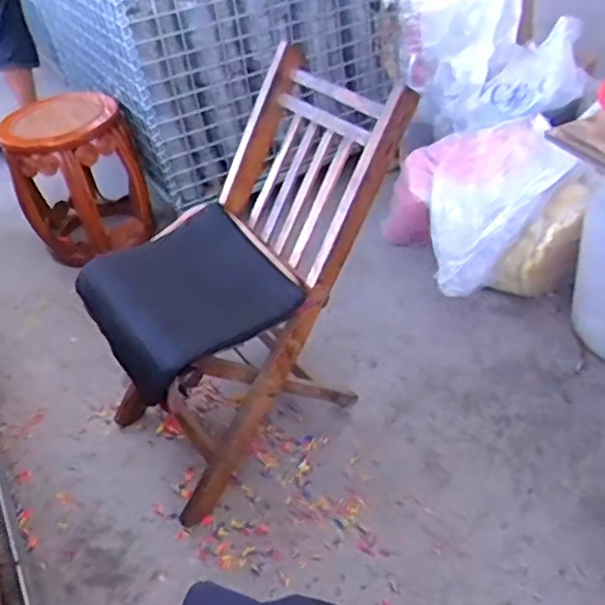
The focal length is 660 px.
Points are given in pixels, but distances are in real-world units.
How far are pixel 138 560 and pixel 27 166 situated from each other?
1.005 meters

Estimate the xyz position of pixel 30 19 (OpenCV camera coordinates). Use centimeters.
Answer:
(-89.8, -93.5, 221.3)

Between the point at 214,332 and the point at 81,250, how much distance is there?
89.5cm

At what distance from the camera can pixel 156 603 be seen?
1084 mm

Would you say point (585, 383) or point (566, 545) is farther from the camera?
point (585, 383)

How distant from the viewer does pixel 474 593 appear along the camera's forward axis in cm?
103.9

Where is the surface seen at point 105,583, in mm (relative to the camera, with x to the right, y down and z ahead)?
(-330, 471, 1116)

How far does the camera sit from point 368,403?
52.51 inches

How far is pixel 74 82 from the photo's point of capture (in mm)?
2339

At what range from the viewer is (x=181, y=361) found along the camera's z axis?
102.0 centimetres

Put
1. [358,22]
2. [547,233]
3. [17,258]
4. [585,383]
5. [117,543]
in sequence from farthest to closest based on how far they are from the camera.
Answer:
[17,258] > [358,22] > [547,233] > [585,383] > [117,543]

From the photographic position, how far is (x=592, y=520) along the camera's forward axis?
1112mm

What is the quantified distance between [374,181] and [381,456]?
531 mm

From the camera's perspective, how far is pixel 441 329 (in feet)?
4.795

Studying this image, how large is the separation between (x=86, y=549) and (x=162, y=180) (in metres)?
0.941

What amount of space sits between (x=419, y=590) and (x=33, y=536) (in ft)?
2.252

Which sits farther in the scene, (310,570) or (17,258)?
(17,258)

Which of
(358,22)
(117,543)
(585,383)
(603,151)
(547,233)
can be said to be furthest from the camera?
(358,22)

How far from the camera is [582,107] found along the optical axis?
1.466 meters

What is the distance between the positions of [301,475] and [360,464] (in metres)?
0.112

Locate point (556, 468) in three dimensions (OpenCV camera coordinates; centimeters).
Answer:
(45.6, 29.8, 117.8)

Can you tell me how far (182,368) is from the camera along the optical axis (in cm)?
100.9
